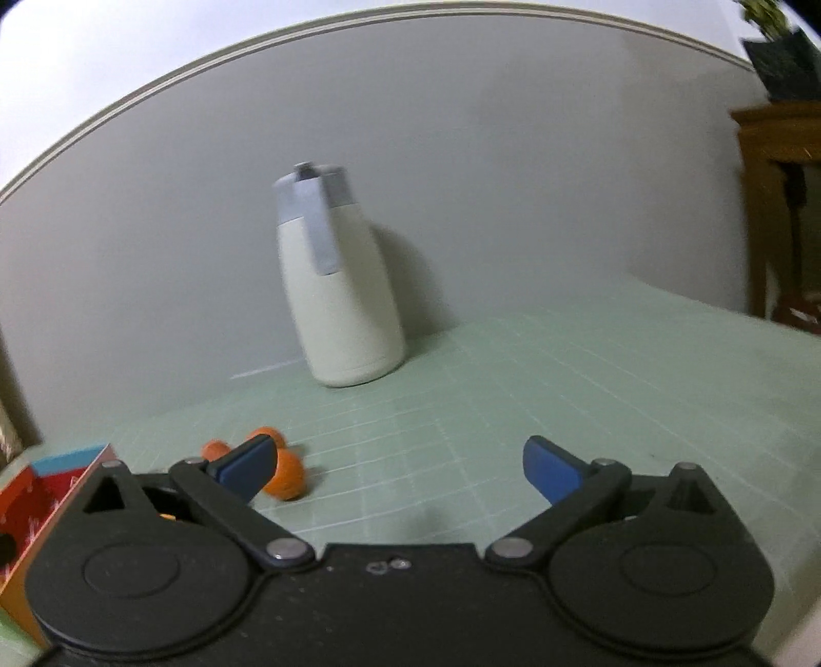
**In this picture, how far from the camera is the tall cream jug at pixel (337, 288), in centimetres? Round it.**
42

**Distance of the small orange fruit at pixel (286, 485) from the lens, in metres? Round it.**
0.26

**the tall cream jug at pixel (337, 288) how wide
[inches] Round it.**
5

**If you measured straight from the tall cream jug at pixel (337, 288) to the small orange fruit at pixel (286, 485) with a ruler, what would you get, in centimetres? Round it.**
23

